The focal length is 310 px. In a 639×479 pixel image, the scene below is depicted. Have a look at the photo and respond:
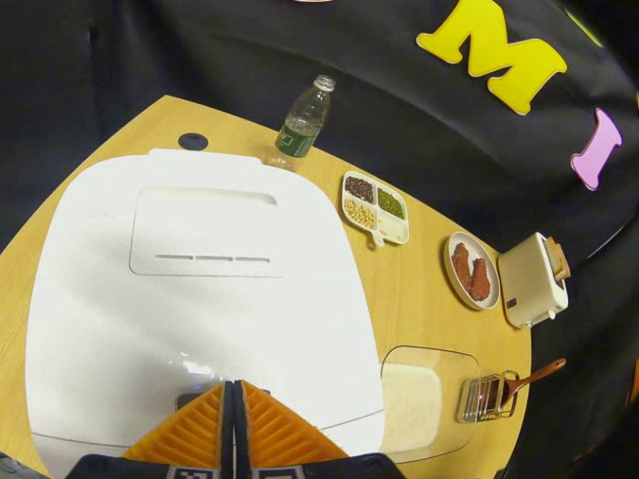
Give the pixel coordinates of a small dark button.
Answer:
(191, 399)

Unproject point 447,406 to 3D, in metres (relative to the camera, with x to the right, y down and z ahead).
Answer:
(0.218, 0.278, 0.371)

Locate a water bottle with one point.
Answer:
(305, 120)

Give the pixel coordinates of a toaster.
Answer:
(532, 279)

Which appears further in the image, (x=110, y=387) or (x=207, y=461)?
(x=110, y=387)

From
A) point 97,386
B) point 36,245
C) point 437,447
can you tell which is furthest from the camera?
point 437,447

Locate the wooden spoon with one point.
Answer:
(539, 374)

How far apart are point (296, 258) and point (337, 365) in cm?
8.4

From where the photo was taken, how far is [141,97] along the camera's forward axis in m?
0.58

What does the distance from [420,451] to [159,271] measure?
429 mm

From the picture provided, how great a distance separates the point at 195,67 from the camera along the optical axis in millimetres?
529

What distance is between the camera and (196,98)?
0.60m

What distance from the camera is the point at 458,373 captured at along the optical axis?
0.41 metres

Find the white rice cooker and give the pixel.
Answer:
(198,291)

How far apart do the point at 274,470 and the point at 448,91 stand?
739mm

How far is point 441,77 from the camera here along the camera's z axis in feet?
1.75

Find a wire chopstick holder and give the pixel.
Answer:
[482, 398]

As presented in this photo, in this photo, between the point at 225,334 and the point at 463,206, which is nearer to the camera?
the point at 225,334

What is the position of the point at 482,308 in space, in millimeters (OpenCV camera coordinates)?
(338, 145, 534)

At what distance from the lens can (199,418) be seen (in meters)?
0.09

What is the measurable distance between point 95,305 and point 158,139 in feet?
1.32

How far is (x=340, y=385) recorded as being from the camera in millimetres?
161

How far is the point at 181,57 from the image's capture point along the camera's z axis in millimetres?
500
